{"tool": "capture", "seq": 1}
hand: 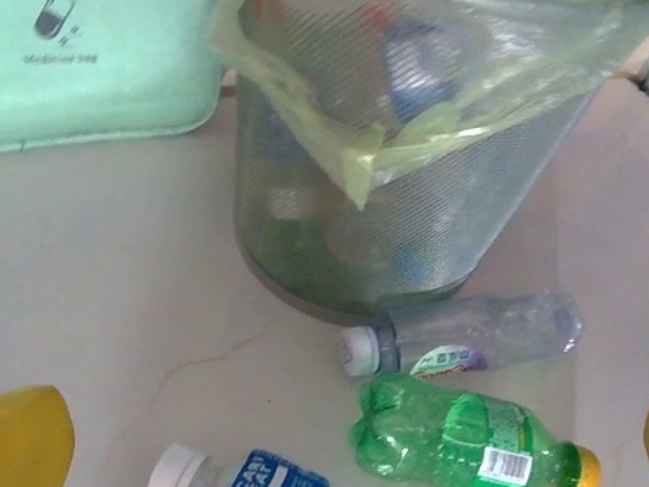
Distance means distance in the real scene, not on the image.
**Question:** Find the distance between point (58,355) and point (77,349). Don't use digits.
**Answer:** Twelve millimetres.

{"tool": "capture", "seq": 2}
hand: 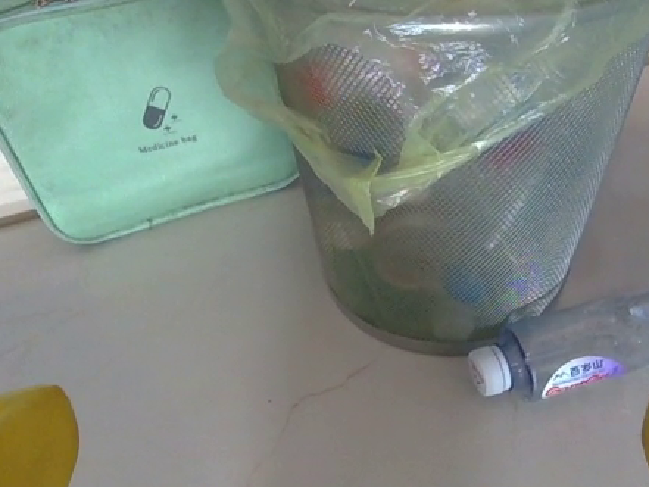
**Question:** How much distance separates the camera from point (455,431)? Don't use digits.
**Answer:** Four hundred five millimetres.

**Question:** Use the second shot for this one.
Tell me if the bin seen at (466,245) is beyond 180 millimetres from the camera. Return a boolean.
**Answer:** True

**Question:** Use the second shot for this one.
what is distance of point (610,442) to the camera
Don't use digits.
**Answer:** Three hundred eighty-eight millimetres.

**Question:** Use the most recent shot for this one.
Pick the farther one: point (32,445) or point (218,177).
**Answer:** Point (218,177).

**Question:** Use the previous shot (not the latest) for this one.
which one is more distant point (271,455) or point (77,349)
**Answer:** Point (77,349).

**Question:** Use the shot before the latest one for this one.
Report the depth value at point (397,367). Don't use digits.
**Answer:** Three hundred eighty-seven millimetres.

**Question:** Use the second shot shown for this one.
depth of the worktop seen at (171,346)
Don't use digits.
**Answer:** Four hundred eighty millimetres.

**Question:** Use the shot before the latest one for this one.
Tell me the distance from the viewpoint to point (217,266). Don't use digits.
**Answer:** Four hundred fifty-nine millimetres.

